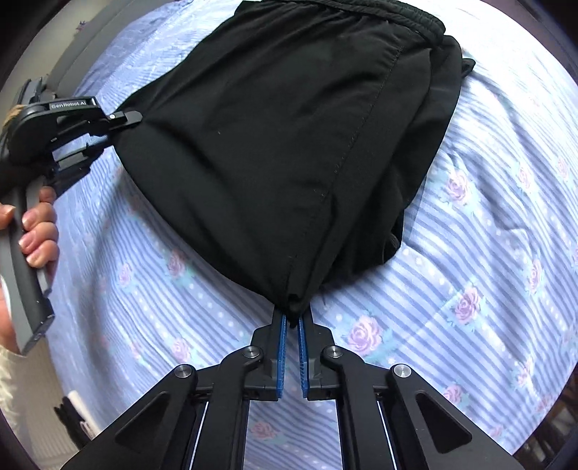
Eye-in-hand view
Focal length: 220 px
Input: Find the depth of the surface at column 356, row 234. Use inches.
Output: ~4.5 in
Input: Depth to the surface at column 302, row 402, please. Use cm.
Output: ~12.3 cm
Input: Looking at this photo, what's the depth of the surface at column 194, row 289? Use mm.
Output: ~143 mm
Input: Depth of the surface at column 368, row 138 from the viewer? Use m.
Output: ~0.111 m
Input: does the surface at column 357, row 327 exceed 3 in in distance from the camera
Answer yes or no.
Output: yes
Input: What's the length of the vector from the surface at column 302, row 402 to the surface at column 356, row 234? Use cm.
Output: ~11.5 cm
